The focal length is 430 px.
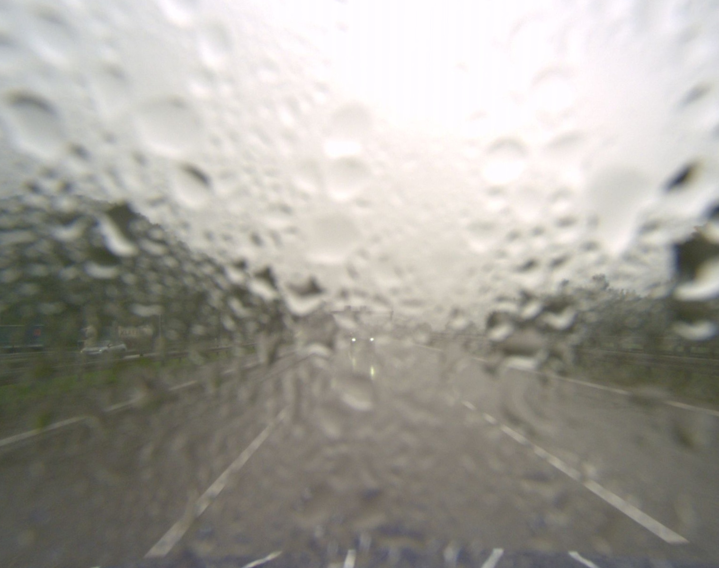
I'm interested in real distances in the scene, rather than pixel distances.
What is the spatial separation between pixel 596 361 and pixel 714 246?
3296 centimetres

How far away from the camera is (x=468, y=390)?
35.5 ft

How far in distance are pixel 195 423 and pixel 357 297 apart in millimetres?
6462

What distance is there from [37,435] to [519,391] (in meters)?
9.98

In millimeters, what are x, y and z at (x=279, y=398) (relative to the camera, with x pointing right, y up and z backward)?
(-1994, -2880, -10398)

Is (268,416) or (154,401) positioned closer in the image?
(268,416)

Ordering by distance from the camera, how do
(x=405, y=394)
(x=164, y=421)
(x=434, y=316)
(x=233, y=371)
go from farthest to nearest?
1. (x=233, y=371)
2. (x=405, y=394)
3. (x=164, y=421)
4. (x=434, y=316)

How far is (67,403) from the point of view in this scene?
10.3 meters

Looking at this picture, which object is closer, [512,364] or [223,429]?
[223,429]

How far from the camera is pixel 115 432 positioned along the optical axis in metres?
7.22

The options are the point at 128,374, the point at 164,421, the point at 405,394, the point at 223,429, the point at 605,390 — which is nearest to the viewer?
the point at 223,429

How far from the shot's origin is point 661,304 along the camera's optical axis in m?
71.2

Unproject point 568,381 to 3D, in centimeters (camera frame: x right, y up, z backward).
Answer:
(588, -280, -1202)

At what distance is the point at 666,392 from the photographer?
9653mm

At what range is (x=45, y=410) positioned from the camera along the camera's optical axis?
946cm

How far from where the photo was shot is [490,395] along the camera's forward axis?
968 centimetres

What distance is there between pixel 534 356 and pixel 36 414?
17.4 meters

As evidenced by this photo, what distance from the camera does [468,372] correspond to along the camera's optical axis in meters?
15.1

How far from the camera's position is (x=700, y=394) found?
9.09 meters

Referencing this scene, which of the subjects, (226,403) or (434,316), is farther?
(226,403)

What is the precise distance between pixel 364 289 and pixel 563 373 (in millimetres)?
13081

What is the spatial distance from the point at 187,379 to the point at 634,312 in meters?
80.0

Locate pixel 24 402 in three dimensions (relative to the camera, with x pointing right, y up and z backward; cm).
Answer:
(-830, -294, -1024)
